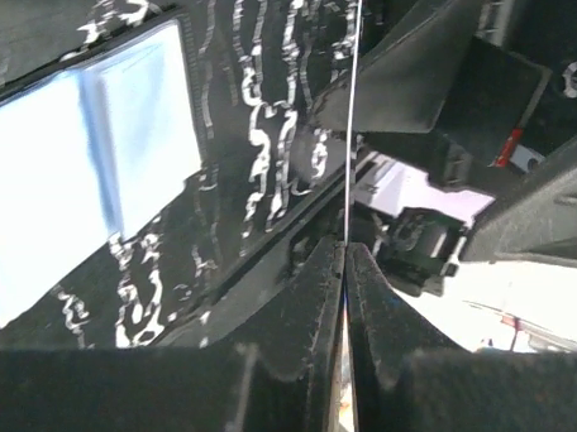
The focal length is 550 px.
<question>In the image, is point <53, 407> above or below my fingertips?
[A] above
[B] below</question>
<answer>[B] below</answer>
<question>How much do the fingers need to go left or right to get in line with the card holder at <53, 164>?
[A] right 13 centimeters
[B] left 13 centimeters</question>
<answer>[B] left 13 centimeters</answer>
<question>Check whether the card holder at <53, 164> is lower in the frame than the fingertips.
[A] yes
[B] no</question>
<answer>[B] no</answer>
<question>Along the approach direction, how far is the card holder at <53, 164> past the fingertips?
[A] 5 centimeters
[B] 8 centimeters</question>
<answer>[B] 8 centimeters</answer>
